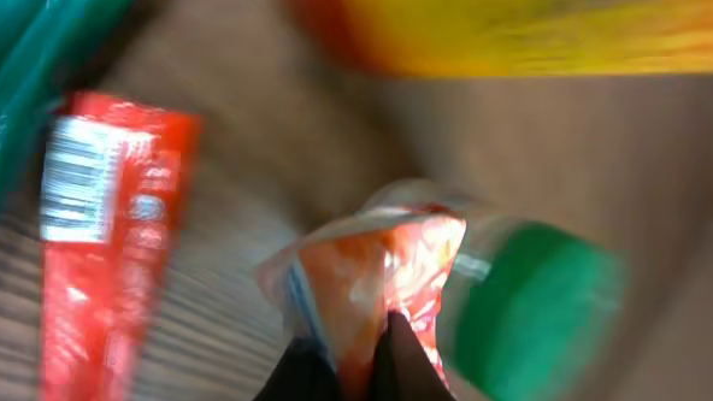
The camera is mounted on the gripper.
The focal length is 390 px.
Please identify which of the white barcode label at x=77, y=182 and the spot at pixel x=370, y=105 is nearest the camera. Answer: The white barcode label at x=77, y=182.
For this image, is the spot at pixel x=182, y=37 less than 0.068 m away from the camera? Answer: No.
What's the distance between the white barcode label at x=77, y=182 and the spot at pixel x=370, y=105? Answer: Approximately 10.6 cm.
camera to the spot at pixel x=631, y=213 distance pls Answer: Approximately 40.7 cm.
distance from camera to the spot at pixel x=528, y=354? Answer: Approximately 12.7 cm.
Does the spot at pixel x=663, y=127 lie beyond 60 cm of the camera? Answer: No.
